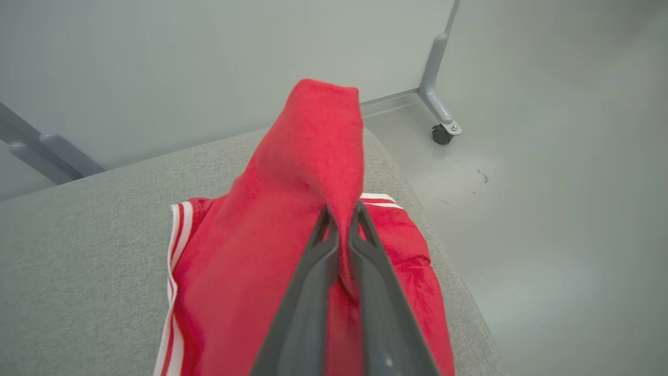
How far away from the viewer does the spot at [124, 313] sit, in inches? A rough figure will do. Around 9 inches.
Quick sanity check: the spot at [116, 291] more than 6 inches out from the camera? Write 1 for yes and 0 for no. 1
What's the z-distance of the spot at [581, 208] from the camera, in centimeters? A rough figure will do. Depth: 58 centimeters.
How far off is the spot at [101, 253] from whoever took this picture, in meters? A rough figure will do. It's 0.25 meters away.
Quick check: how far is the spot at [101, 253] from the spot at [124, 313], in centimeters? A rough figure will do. The distance is about 7 centimeters.
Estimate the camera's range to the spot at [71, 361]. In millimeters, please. 201 millimeters, roughly.
